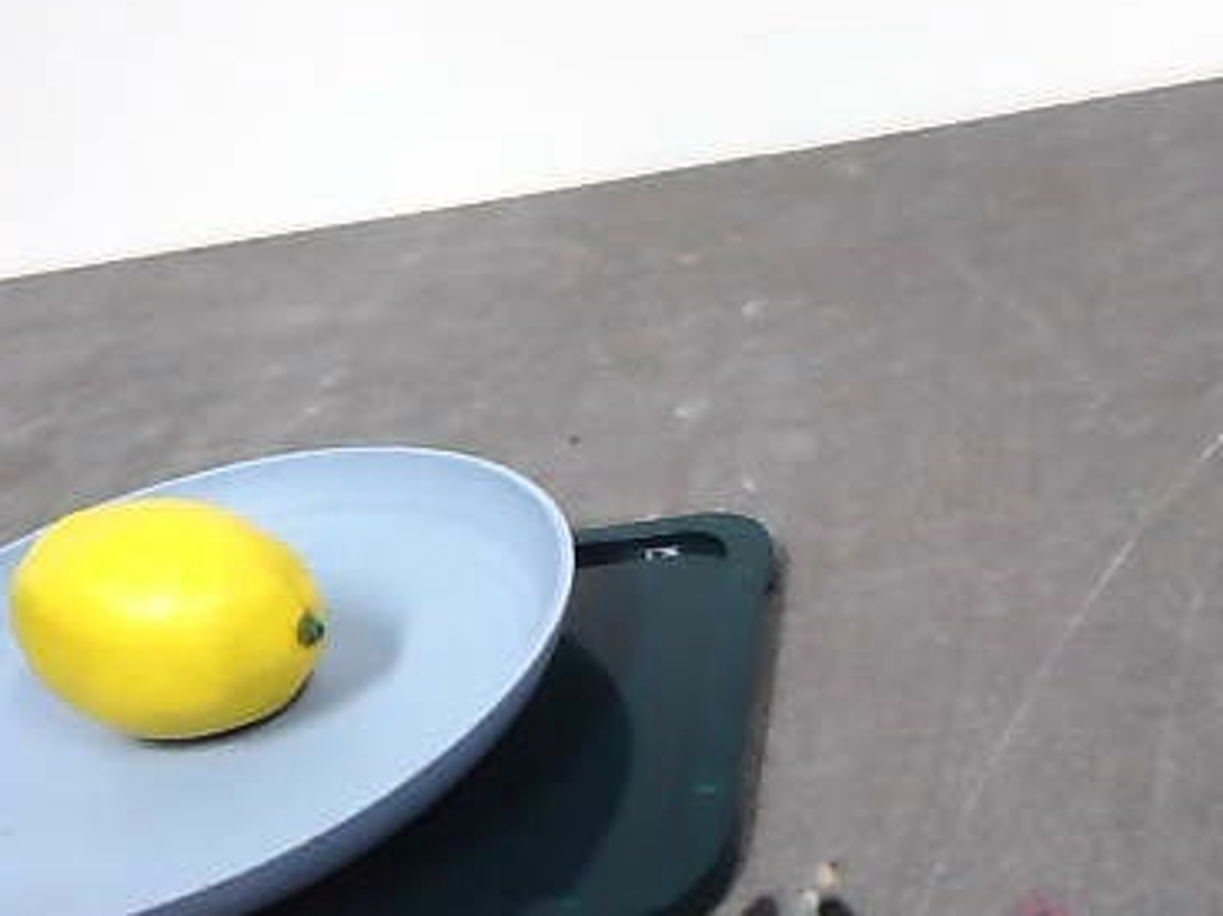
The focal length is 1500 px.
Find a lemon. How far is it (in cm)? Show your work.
Pixel: (172, 616)
Edges: (168, 499), (168, 740)
Span in pixels = 740 - 499 = 241 px
Actual span ~ 5.6 cm
Distance = focal length * actual span / span in pixels = 1500 * 5.6 / 241 = 34.9 cm
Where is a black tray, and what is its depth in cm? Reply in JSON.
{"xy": [639, 753], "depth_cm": 34.4}
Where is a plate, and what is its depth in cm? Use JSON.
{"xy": [5, 830], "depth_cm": 35.4}
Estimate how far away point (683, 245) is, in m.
0.65
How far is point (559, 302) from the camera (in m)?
0.61
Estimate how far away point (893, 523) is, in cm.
42.0
